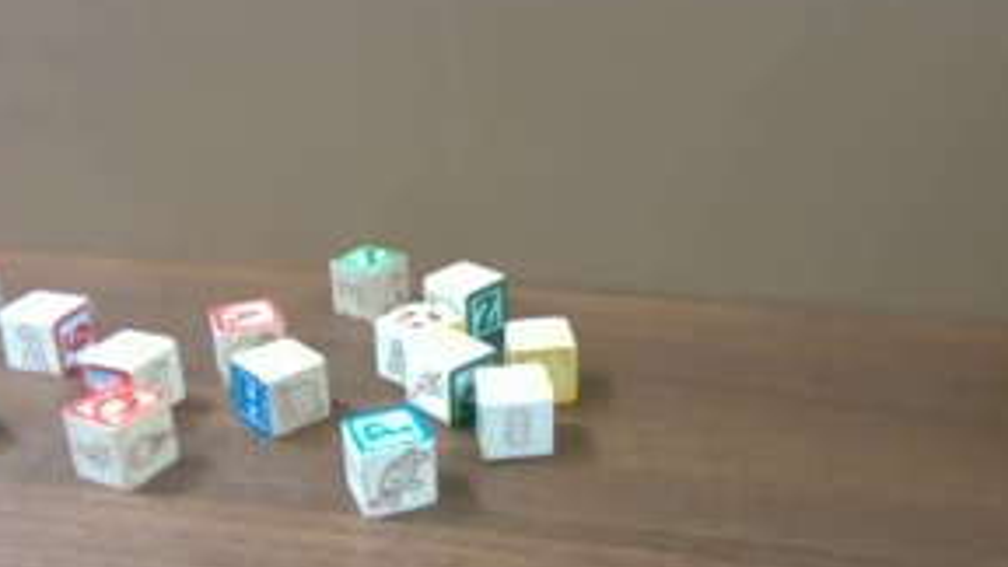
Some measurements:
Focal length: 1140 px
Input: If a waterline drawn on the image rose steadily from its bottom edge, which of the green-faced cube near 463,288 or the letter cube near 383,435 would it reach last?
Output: The green-faced cube.
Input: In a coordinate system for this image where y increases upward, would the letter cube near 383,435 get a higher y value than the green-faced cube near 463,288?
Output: No.
